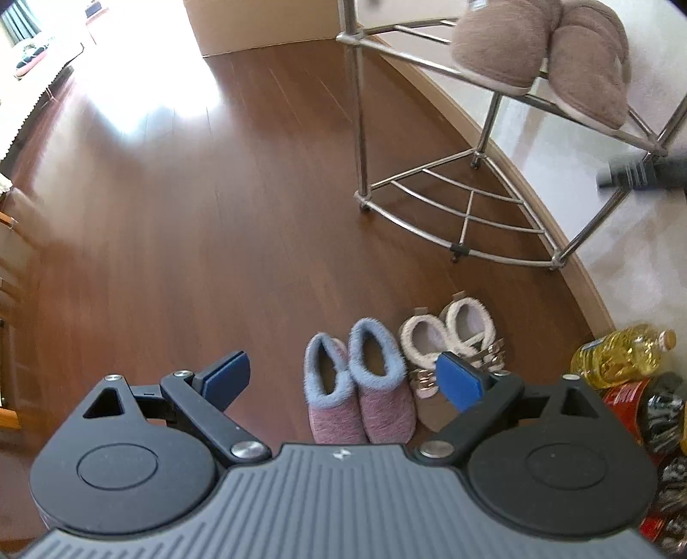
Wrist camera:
Work out whether the point at (497, 314) or the cardboard box @ (257, 26) is the more distant one. The cardboard box @ (257, 26).
Say the depth of the metal corner rack @ (467, 206). Give it in centimetres. No need to be exact. About 77 centimeters.
Tell me which of the point at (592, 351) and the point at (355, 54) is more distant from the lens. The point at (592, 351).
Judging by depth only, is the point at (552, 214) nearer to the viewer than the point at (311, 378)? Yes or no? No.
Could you check which is nearer to the camera, the point at (236, 18) or the point at (232, 255)? The point at (232, 255).
I'd like to know the distance between the cardboard box @ (257, 26) and the metal corner rack @ (467, 206). Give it in centimetres. No need to be exact. About 127 centimeters.
Distance between the point at (232, 255) and the point at (592, 351) please
Give it in centimetres. No need to be exact. About 85 centimeters.
